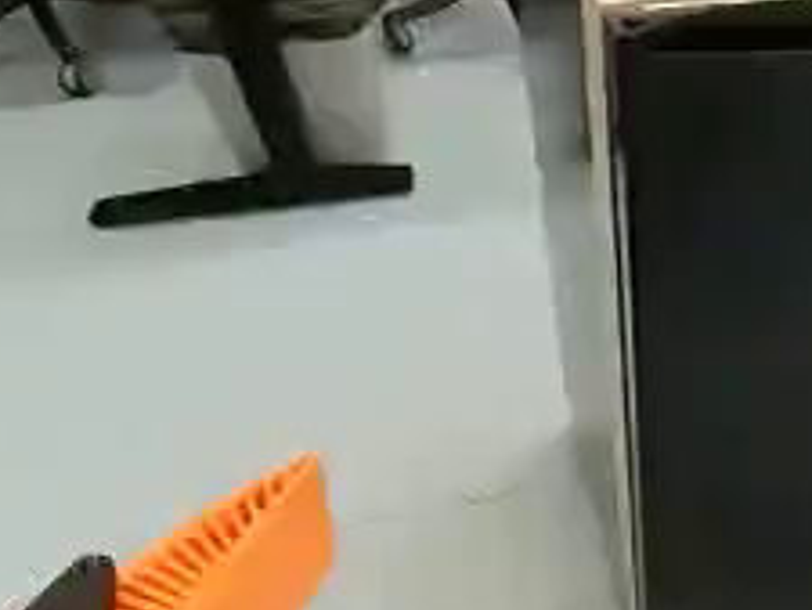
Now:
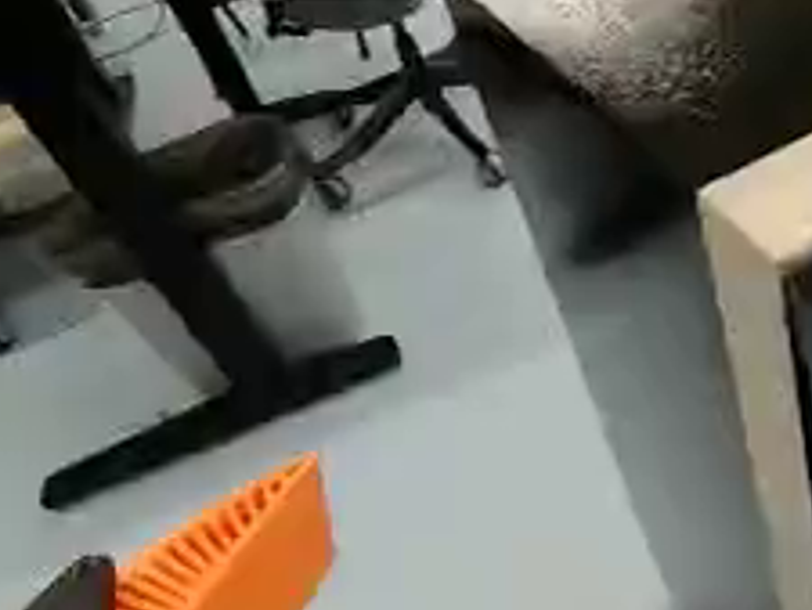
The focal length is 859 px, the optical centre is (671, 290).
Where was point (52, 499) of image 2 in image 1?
[98, 219]
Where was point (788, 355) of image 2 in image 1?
[606, 77]
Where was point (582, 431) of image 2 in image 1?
[544, 280]
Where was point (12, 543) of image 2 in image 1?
[58, 249]
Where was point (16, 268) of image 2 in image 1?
[112, 29]
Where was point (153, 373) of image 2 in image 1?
[208, 142]
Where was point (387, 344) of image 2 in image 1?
[406, 172]
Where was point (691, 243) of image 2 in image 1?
[581, 15]
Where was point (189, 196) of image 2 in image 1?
out of view
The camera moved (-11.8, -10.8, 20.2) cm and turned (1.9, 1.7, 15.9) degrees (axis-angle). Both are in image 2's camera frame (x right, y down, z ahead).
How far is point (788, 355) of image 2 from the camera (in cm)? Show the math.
Same point in image 1: (606, 77)
Lens distortion: small
Corrected for the turn = (606, 77) rotated by (-1.9, -1.7, -15.9) degrees = (529, 135)
Parallax in x = 529 - 788 = -259 px
Pixels from centre = 529 - 671 = -142 px
Depth = (focal length * move right - pixels from centre * move ahead) / parallax = (859 * (-11.8) - (-142) * 20.2) / (-259) = (-10136.2 - (-2868.4)) / (-259) = -7267.8 / (-259) = 28.1 cm
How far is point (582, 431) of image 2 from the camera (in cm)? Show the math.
Same point in image 1: (544, 280)
Lens distortion: small
Corrected for the turn = (544, 280) rotated by (-1.9, -1.7, -15.9) degrees = (524, 347)
Parallax in y = 347 - 431 = -84 px
Pixels from centre = 347 - 290 = 57 px
Depth = (focal length * move down - pixels from centre * move ahead) / parallax = (859 * (-10.8) - 57 * 20.2) / (-84) = (-9277.2 - 1151.4) / (-84) = -10428.6 / (-84) = 124.2 cm
